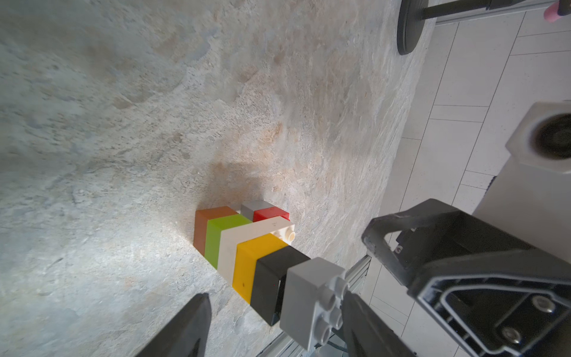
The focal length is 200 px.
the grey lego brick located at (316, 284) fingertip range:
2.0cm.
